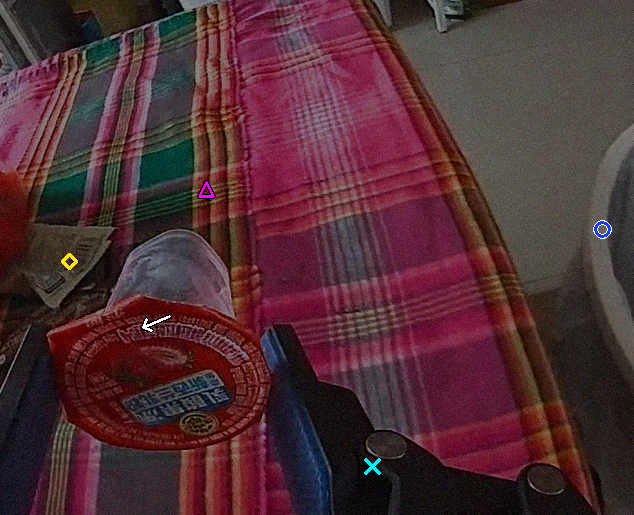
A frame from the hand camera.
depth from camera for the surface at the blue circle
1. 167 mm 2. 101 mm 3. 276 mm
3. 276 mm
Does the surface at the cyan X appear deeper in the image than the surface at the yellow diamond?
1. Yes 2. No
2. No
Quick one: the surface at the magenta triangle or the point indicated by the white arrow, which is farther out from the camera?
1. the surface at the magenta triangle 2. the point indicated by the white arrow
1. the surface at the magenta triangle
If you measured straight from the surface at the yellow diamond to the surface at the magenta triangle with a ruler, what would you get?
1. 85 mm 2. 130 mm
1. 85 mm
